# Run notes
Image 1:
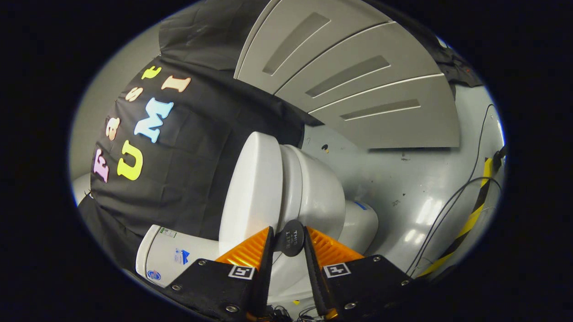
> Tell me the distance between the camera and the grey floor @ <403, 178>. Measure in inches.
15.2 inches
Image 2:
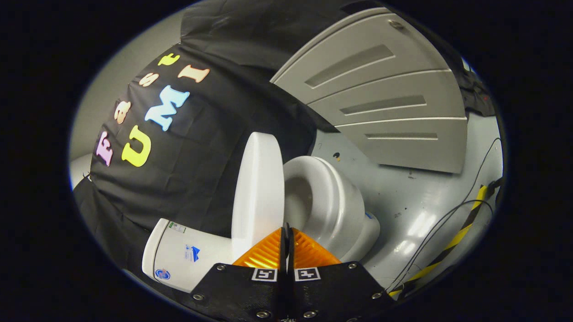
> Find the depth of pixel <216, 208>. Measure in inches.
34.5 inches
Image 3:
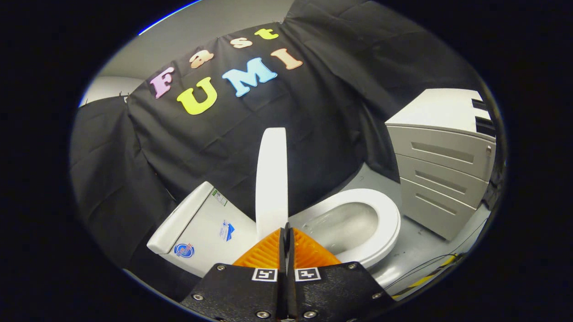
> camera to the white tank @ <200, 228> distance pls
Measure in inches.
11.5 inches
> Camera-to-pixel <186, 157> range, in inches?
32.8 inches
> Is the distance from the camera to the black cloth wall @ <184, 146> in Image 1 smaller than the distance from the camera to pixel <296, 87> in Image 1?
no
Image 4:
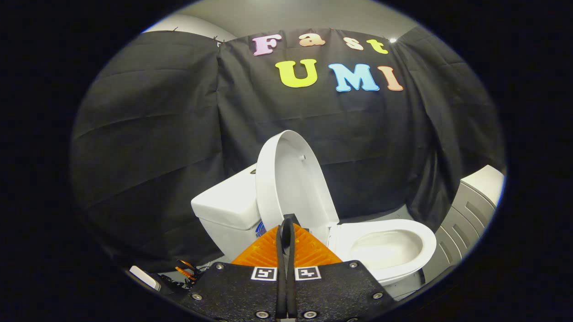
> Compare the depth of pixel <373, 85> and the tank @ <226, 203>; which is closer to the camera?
the tank @ <226, 203>
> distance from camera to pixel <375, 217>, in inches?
38.0 inches
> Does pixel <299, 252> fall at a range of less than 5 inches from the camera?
yes
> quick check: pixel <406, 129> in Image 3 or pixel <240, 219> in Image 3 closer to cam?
pixel <406, 129> in Image 3
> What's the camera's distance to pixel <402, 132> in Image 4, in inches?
32.6 inches
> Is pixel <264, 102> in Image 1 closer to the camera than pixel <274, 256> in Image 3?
no
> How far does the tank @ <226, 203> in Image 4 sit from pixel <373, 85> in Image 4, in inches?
44.3 inches
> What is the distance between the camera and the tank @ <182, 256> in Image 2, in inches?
10.4 inches
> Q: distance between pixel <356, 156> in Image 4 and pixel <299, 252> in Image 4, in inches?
36.8 inches
